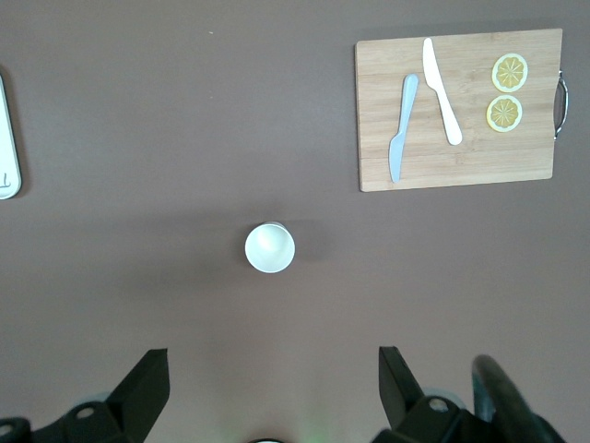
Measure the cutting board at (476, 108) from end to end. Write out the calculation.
True span: about 32.8 cm
Edges: (358, 116), (553, 104)
Span in the image = sqrt((553 - 358)^2 + (116 - 104)^2) = 195 px
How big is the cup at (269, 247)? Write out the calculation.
True span: about 7.8 cm
Edges: (251, 262), (289, 233)
Span in the image = sqrt((289 - 251)^2 + (262 - 233)^2) = 48 px
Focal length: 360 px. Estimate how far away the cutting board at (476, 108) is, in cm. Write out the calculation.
Distance from the camera = focal length * true span / span in the image = 360 * 32.8 / 195 = 60.6 cm
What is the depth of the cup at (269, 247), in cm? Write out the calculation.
Distance from the camera = focal length * true span / span in the image = 360 * 7.8 / 48 = 58.5 cm
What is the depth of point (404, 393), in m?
0.114
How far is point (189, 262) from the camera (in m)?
0.635
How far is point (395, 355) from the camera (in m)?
0.133
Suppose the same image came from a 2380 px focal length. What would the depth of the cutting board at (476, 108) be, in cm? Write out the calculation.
Distance from the camera = focal length * true span / span in the image = 2380 * 32.8 / 195 = 400.3 cm
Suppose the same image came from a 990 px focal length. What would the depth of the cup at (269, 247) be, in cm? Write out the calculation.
Distance from the camera = focal length * true span / span in the image = 990 * 7.8 / 48 = 160.9 cm
